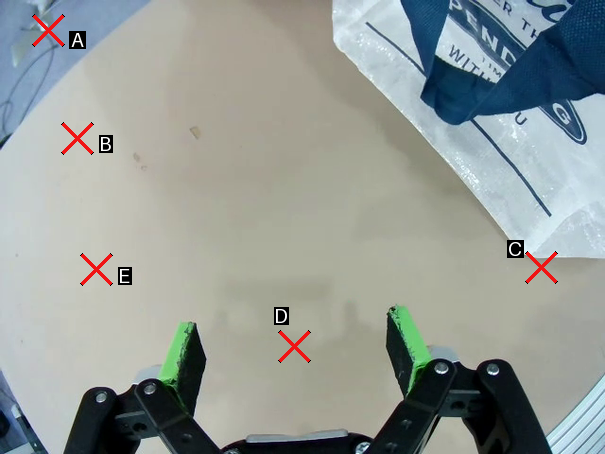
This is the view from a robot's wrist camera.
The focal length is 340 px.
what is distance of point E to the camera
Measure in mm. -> 270 millimeters
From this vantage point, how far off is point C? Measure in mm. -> 232 millimeters
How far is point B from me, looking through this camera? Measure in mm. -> 288 millimeters
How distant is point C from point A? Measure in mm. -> 2509 millimeters
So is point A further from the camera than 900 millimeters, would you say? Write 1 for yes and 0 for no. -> 1
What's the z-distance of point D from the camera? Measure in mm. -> 247 millimeters
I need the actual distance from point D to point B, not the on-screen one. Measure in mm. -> 289 millimeters
